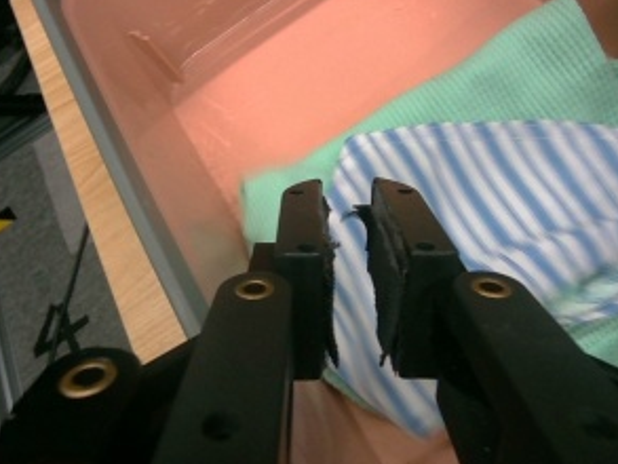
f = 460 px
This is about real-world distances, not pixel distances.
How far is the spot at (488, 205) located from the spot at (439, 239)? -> 88 millimetres.
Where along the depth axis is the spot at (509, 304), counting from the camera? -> 69 millimetres.
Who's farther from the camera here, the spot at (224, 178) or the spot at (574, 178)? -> The spot at (224, 178).
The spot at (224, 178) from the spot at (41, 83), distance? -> 152 millimetres.
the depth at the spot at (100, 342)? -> 947 millimetres.
